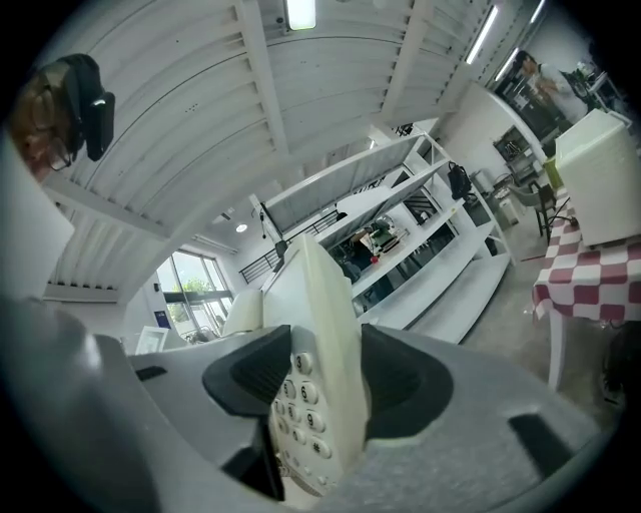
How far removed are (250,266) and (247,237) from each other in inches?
60.74

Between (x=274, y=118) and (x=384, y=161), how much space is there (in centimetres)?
127.0

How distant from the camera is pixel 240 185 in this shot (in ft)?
5.44

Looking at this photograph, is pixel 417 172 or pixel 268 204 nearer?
pixel 268 204

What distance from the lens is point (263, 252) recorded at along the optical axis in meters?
7.57

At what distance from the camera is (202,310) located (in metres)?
4.07

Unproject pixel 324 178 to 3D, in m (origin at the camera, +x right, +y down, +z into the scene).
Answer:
(0.018, -0.597, 1.160)

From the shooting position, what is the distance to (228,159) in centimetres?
147.9

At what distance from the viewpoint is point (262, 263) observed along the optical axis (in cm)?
752.2

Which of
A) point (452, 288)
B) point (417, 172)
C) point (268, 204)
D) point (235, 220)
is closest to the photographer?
point (268, 204)

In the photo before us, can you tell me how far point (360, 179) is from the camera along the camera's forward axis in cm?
159.8

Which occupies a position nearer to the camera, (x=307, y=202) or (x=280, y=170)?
(x=307, y=202)

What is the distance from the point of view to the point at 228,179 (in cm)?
168.6

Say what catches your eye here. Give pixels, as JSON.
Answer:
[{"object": "telephone", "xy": [315, 392]}]

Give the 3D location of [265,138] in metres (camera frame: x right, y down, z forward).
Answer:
(-0.687, -1.392, 1.534)

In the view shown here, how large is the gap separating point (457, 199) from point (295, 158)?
197.8cm

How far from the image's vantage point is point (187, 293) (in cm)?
376.1

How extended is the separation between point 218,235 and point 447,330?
784.2 cm
